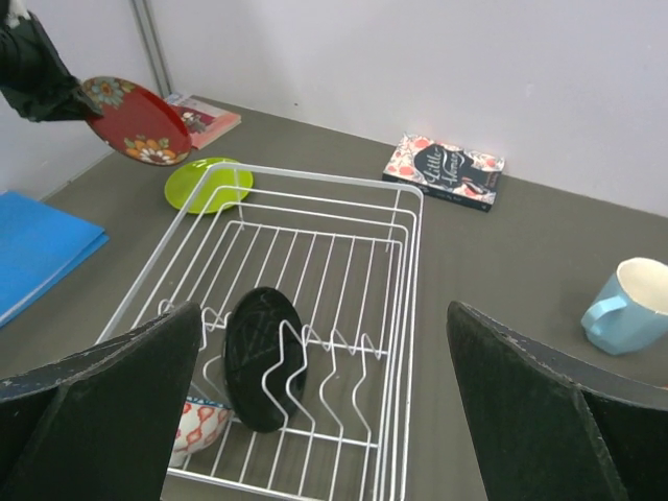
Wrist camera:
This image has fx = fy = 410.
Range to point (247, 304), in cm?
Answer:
42.1
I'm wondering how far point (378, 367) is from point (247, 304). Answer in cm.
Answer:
18.8
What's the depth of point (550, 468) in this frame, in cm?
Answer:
8.0
